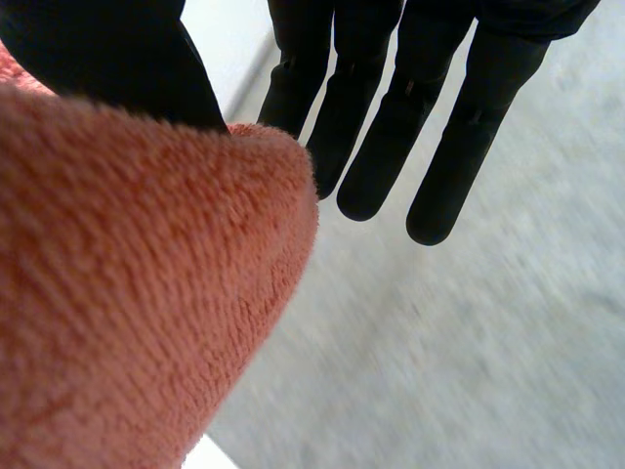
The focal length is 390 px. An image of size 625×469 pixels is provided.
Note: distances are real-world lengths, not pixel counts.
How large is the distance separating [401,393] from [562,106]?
1.778 feet

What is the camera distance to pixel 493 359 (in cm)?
58.5

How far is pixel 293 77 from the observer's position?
5.22 inches

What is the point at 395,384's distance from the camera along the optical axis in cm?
64.0

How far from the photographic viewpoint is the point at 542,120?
2.095ft

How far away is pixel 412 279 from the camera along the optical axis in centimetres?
67.3

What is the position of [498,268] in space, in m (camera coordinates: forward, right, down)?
(0.615, 0.304, 0.059)

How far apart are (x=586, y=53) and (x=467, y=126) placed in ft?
2.318

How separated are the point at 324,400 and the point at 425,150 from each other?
0.493m

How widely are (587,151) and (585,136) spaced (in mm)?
27

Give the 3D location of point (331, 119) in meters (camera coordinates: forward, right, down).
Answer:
(0.137, 0.008, -0.040)

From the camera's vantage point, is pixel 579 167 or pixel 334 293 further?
pixel 334 293

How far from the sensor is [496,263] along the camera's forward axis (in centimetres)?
61.8

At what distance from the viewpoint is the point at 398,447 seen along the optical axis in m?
0.613

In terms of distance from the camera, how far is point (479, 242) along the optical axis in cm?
63.8

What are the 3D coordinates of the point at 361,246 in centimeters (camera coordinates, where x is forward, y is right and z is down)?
(73.2, 10.0, 2.9)

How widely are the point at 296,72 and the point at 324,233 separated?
649 millimetres

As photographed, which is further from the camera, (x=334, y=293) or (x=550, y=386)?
(x=334, y=293)

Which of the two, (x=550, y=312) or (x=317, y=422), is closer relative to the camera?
(x=550, y=312)

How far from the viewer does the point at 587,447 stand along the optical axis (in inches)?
20.06

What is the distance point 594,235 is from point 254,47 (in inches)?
29.17
